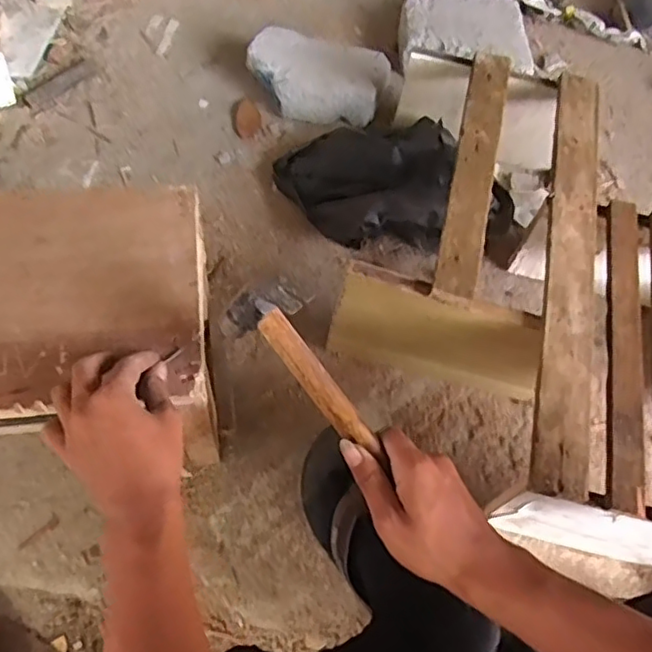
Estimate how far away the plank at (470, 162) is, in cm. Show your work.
Edges: (496, 55), (453, 296)
True span: about 28.1 cm
Span in pixels = sqrt((496 - 453)^2 + (296 - 55)^2) = 245 px
Focal length: about 620 px
Distance from the camera = focal length * true span / span in pixels = 620 * 28.1 / 245 = 71.1 cm
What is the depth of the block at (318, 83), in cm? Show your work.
Edges: (246, 49), (388, 84)
True span: about 21.8 cm
Span in pixels = sqrt((388 - 246)^2 + (84 - 49)^2) = 146 px
Distance from the camera = focal length * true span / span in pixels = 620 * 21.8 / 146 = 92.6 cm
